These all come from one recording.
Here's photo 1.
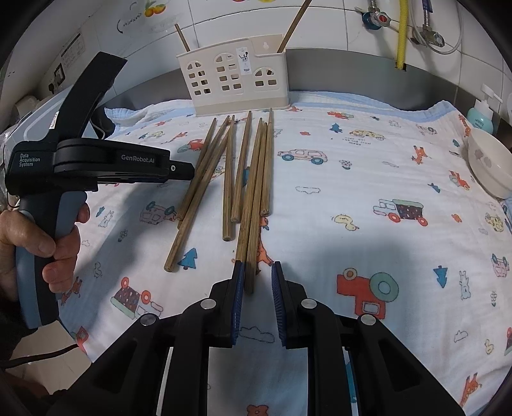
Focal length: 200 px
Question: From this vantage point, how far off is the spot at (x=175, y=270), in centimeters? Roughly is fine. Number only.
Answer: 14

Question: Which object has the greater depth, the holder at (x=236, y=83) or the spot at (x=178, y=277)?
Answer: holder at (x=236, y=83)

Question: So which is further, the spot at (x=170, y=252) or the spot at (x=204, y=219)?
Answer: spot at (x=204, y=219)

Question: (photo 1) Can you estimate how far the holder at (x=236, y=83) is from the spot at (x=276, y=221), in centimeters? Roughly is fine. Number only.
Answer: 27

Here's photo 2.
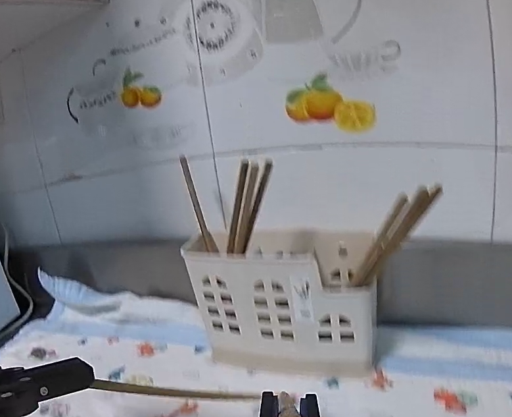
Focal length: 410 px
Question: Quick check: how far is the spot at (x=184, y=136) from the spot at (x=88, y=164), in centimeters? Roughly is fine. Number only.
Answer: 18

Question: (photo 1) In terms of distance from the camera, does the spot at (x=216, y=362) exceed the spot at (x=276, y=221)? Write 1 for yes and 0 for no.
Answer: 0

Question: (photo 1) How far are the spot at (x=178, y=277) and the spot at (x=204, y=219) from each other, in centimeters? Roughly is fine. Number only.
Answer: 6

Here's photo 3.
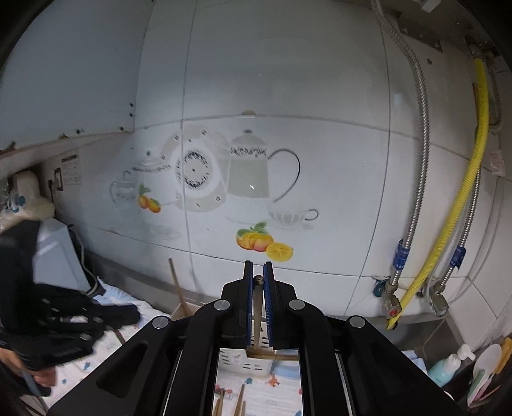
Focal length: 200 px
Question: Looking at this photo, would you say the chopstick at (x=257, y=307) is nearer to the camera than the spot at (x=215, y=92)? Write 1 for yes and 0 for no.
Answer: 1

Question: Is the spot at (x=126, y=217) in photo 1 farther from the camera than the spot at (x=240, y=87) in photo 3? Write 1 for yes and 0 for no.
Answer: 0

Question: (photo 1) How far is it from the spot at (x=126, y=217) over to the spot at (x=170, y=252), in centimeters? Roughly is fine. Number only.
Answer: 10

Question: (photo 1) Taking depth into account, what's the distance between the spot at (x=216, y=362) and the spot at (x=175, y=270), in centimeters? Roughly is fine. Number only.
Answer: 8

